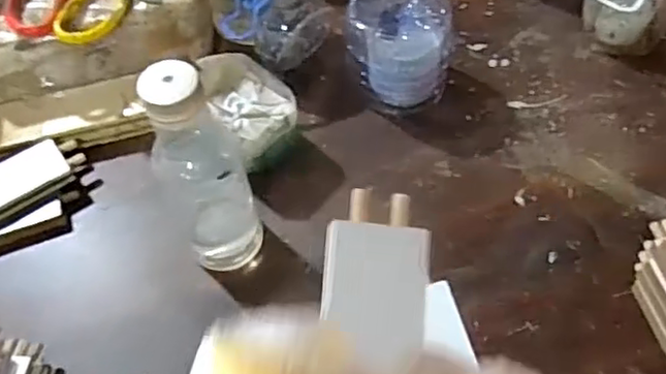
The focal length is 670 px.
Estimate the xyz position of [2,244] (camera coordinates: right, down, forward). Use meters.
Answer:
(-0.285, 0.048, 0.611)

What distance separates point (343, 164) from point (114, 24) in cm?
24.7

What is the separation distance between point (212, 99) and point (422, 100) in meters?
0.21

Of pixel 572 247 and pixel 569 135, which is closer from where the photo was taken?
pixel 572 247

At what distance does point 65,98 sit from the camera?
0.66 meters

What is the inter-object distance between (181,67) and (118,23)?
22.0 cm

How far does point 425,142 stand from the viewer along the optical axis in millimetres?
651

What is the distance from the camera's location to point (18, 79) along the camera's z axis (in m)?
0.66

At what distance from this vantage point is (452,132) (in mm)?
654

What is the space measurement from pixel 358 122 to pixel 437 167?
0.09 meters

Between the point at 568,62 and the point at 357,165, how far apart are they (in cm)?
26.1

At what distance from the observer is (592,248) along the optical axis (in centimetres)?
57.6

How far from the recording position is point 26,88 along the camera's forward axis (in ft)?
2.18

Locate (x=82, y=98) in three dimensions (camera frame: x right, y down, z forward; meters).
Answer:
(-0.238, -0.087, 0.659)

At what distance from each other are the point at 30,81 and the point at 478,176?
437mm

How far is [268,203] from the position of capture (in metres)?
0.62

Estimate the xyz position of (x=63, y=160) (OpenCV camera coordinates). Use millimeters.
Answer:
(-242, -26, 627)

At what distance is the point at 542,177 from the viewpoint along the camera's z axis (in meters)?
0.62

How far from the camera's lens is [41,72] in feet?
2.13
